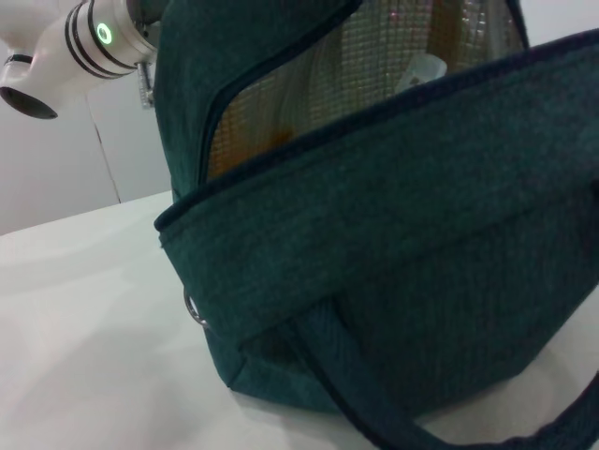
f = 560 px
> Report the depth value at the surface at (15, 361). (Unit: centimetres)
about 40 cm
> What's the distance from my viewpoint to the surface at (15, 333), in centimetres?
about 44 cm
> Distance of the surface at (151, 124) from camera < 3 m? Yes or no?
yes
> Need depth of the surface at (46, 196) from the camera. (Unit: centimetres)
about 128 cm
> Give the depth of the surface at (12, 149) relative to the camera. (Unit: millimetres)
about 1216 mm
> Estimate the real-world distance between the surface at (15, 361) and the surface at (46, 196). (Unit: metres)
about 0.97 m
